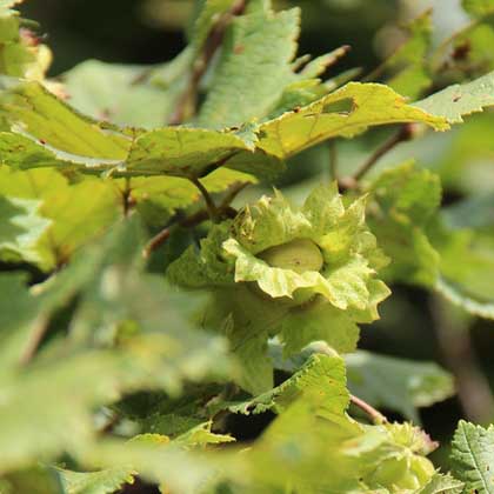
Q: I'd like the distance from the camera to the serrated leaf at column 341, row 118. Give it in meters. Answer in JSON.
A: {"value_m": 0.309}
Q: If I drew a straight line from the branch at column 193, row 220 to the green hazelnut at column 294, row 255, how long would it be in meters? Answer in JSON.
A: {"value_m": 0.035}
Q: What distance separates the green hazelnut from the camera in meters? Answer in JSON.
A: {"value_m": 0.297}
